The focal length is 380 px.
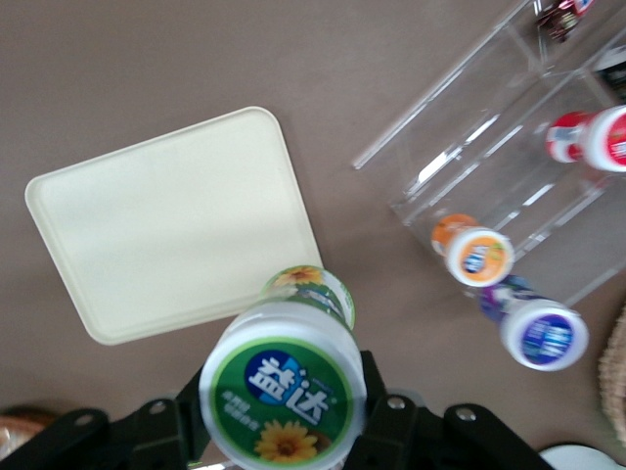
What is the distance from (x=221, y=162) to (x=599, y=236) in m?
0.51

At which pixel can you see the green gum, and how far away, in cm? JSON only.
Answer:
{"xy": [284, 396], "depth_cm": 11.4}

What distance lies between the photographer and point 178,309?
56.6 cm

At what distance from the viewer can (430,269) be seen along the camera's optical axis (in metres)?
0.52

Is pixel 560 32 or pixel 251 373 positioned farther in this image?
pixel 560 32

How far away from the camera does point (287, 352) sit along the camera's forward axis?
4.39 inches

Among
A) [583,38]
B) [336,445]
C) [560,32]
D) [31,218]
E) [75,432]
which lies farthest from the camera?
[31,218]

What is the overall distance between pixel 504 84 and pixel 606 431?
534 millimetres

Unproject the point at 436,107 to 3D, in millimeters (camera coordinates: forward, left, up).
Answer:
(470, -149, 161)

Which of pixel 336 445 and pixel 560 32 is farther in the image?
pixel 560 32

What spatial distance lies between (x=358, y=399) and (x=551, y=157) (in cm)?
48.1

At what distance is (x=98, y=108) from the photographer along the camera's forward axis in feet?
1.65

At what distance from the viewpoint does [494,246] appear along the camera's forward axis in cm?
33.8

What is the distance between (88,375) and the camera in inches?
23.96

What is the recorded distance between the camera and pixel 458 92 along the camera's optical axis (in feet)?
1.52

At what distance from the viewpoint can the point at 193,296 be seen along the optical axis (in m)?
0.56

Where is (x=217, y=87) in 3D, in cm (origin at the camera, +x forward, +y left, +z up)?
(48.4, 12.9, 19.1)

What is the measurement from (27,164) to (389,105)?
50.8 cm
